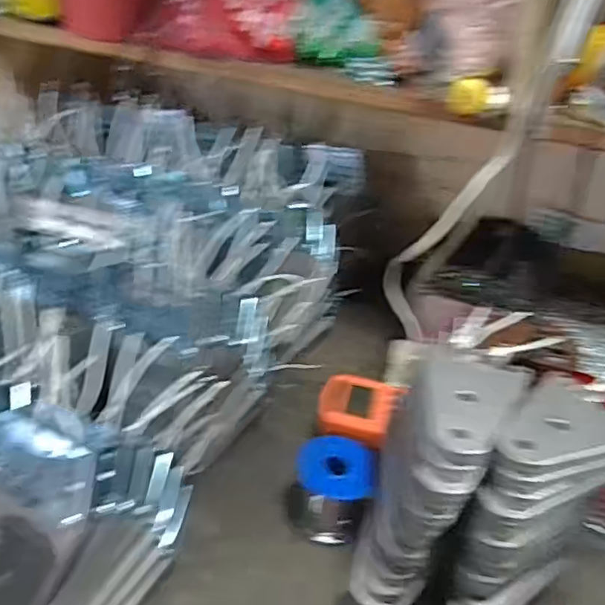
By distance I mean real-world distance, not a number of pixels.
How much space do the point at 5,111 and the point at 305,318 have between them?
0.431m

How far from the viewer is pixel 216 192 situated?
1.815ft

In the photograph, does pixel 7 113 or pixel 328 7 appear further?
pixel 7 113

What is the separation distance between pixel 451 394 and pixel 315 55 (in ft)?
1.149

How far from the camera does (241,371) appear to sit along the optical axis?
52.9cm

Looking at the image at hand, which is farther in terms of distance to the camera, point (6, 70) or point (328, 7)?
point (6, 70)

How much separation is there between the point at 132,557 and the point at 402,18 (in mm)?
536

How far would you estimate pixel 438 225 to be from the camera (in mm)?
517

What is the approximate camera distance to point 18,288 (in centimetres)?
42.7

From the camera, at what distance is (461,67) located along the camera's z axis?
56.3cm

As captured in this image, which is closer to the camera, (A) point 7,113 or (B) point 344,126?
(A) point 7,113

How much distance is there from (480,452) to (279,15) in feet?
1.403

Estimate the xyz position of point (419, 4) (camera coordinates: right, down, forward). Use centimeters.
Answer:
(11.3, -29.2, 57.6)

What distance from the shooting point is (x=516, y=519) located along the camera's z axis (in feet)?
1.188

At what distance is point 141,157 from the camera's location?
579 mm

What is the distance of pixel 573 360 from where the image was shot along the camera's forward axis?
600 mm

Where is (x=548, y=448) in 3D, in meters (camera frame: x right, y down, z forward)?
(0.142, 0.084, 0.355)

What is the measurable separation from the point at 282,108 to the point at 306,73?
0.472ft

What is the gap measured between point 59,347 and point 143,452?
0.368ft

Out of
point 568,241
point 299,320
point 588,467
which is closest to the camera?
point 588,467

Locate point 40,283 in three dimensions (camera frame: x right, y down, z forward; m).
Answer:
(-0.203, -0.015, 0.438)

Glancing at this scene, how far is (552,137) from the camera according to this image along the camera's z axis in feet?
1.705

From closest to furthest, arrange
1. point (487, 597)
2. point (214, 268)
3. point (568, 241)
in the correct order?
point (487, 597), point (214, 268), point (568, 241)
